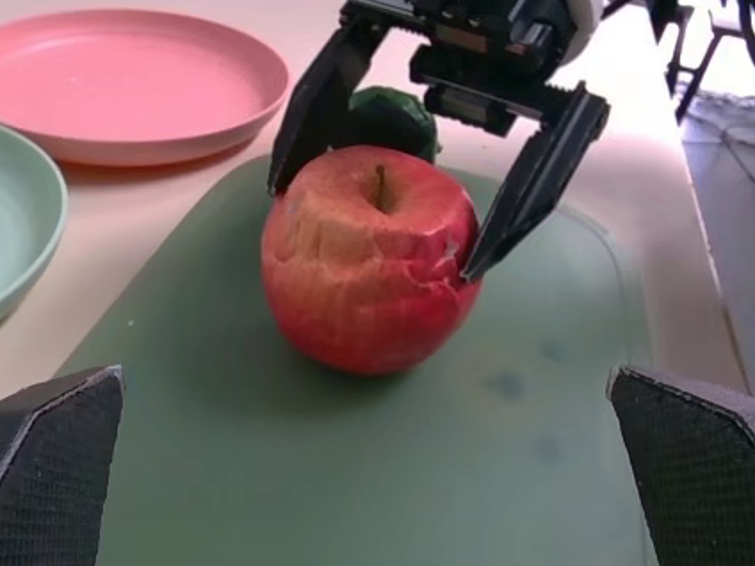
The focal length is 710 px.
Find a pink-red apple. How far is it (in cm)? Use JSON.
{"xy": [371, 230], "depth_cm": 21.5}
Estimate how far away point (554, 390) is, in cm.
26.2
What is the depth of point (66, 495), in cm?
7.9
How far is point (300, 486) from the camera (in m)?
0.221
